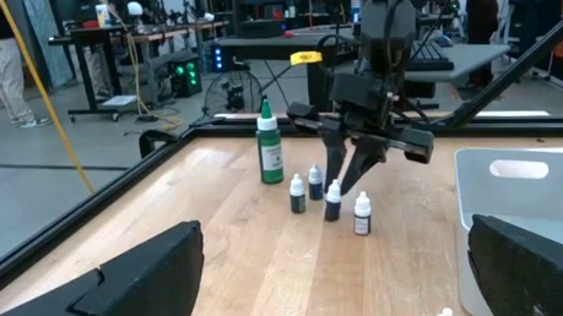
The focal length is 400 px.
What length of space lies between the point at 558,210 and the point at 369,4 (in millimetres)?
298

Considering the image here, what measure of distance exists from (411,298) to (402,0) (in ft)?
1.008

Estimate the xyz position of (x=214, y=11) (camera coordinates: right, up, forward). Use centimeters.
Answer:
(-79.8, 174.4, 474.6)

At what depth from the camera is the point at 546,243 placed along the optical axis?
82mm

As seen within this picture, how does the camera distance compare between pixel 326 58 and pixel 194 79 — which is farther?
pixel 194 79

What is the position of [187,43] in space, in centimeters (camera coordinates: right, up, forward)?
(-112.8, 137.6, 480.0)

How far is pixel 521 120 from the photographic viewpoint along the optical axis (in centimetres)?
71.5

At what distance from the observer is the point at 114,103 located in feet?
14.305

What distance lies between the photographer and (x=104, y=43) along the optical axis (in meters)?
3.822

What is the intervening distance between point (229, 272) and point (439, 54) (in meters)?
0.865

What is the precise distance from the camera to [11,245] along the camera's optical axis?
2.080 meters

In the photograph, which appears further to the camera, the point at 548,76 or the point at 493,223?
the point at 548,76

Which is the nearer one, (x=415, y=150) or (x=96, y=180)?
(x=415, y=150)

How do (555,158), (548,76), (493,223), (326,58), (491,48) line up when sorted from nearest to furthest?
1. (493,223)
2. (555,158)
3. (326,58)
4. (491,48)
5. (548,76)

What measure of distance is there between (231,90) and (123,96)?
1766mm

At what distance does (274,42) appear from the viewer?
120.2 cm

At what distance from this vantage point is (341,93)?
0.439 meters

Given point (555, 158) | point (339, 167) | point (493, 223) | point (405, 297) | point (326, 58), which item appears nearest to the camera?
point (493, 223)

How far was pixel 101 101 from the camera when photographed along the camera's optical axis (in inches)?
176.33

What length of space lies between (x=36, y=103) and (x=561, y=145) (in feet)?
19.053

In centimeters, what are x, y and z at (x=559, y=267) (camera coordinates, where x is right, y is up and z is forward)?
(5.2, -2.1, 7.1)

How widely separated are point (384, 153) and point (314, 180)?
0.105 m

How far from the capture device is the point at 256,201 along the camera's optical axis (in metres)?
0.536
